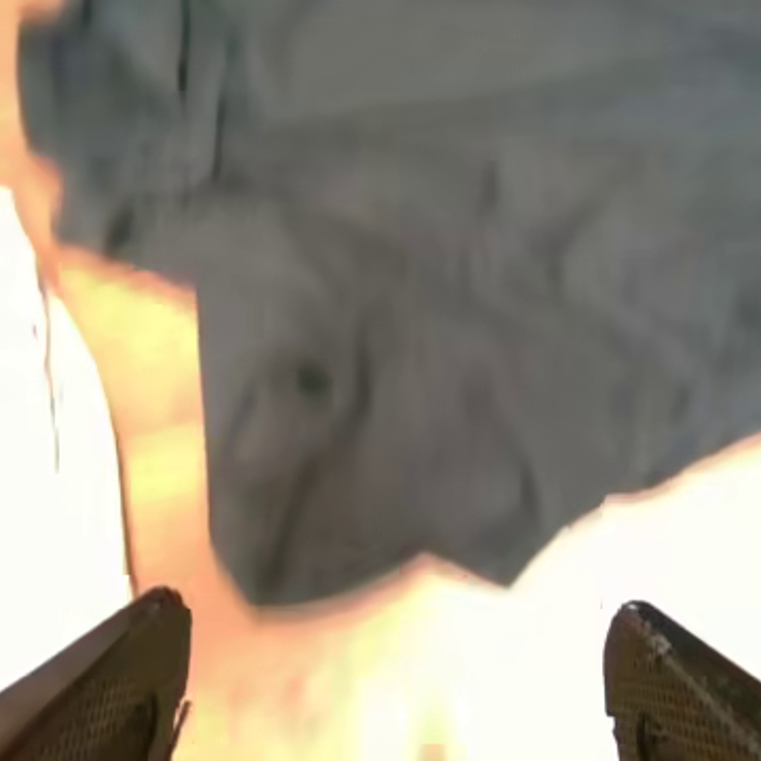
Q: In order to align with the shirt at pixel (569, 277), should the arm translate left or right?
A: Confirmed: right.
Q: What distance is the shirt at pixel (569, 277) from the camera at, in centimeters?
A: About 40.2 centimetres.
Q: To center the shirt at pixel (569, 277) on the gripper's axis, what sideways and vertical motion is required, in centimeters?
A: You'd move 9.8 centimetres to the right and 5.0 centimetres down.
